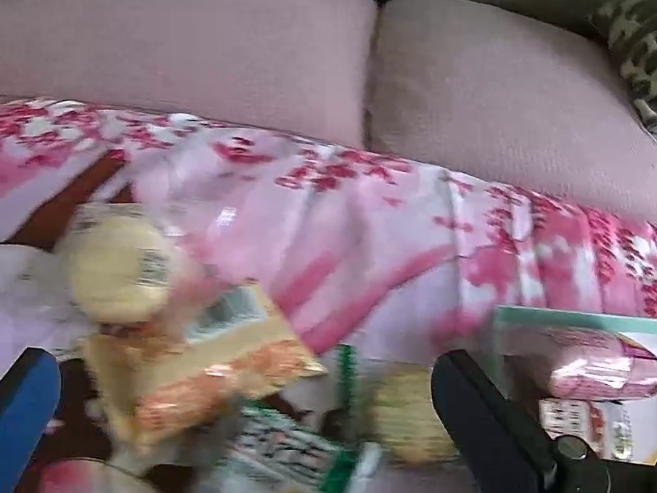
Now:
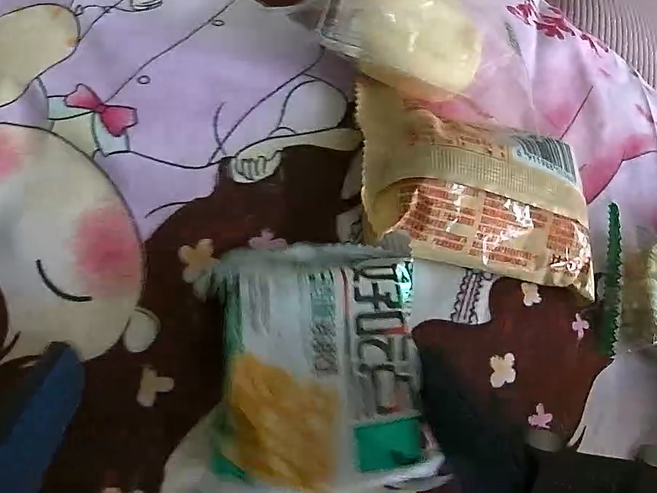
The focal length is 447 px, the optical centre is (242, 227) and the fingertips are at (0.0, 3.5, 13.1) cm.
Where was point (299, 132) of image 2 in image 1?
[67, 350]
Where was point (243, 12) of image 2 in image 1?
[41, 265]
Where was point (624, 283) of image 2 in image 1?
[360, 412]
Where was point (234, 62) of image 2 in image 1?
[30, 308]
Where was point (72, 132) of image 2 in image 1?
out of view
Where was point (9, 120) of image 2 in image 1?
out of view
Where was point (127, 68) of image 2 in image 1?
out of view
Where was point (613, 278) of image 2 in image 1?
[347, 410]
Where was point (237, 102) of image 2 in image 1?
[30, 340]
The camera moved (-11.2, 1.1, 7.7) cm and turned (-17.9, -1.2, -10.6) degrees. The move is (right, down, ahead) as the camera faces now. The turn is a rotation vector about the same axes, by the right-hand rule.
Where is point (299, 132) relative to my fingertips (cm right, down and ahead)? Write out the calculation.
Same point in image 1: (67, 350)
Lens distortion: too large to triangulate
Estimated depth ~ 14.9 cm
Right of the camera = (x - centre x) * depth / focal length = (299 - 242) * 14.9 / 447 = 1.9 cm
Down from the camera = (y - centre y) * depth / focal length = (132 - 227) * 14.9 / 447 = -3.2 cm
From the fingertips = (right, down, depth) - fingertips = (1.9, -3.2, 14.9) - (0.0, 3.5, 13.1) = (1.9, -6.7, 1.8) cm
Is that point where the fingertips would close? no
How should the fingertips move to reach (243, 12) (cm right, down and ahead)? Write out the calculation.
Same point in image 1: (41, 265)
Lens distortion: too large to triangulate
Estimated depth ~ 16.7 cm
Right of the camera ~ 0.0 cm
Down from the camera ~ -8.7 cm
From the fingertips = (right, down, depth) - fingertips = (0.0, -8.7, 16.7) - (0.0, 3.5, 13.1) = (0.0, -12.2, 3.6) cm
Is that point where the fingertips would close? no
